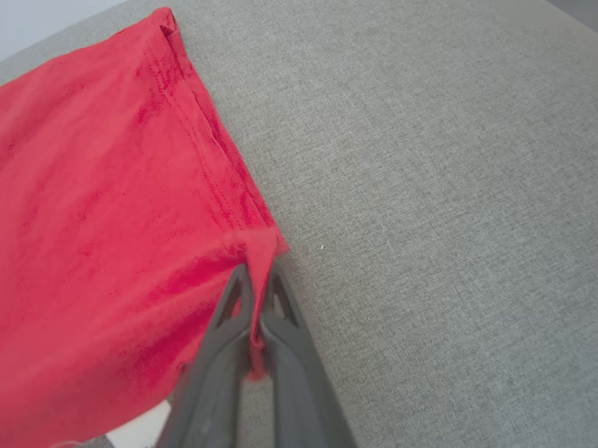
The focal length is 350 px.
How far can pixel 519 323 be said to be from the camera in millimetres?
152

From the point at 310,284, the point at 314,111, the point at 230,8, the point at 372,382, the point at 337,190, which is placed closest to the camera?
the point at 372,382

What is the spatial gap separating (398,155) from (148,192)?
142mm

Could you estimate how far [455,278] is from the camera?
16.3 cm

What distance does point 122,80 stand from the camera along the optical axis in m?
0.253

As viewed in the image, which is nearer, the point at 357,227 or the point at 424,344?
the point at 424,344

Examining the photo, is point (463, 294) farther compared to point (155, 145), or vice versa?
point (155, 145)

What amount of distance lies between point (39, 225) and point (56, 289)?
0.157 feet

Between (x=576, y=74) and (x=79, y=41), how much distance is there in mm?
372

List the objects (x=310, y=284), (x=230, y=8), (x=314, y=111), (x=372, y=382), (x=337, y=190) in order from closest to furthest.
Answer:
(x=372, y=382)
(x=310, y=284)
(x=337, y=190)
(x=314, y=111)
(x=230, y=8)

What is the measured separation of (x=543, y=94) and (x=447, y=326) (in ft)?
0.490

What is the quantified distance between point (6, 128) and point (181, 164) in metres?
0.149

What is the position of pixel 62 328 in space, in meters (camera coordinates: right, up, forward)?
(-0.119, -0.052, 0.161)

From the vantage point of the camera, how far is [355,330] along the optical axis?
0.510ft

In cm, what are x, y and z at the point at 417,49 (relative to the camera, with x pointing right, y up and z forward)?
(7.5, 11.0, 24.1)

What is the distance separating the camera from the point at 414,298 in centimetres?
16.0

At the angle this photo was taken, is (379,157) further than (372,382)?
Yes

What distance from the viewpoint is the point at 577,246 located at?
166 mm

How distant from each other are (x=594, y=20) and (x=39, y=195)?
966mm

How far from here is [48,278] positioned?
0.588ft

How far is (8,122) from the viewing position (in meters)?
0.244

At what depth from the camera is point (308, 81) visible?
0.234 m

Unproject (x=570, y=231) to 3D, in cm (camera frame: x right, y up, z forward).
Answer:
(12.6, -0.4, 17.0)
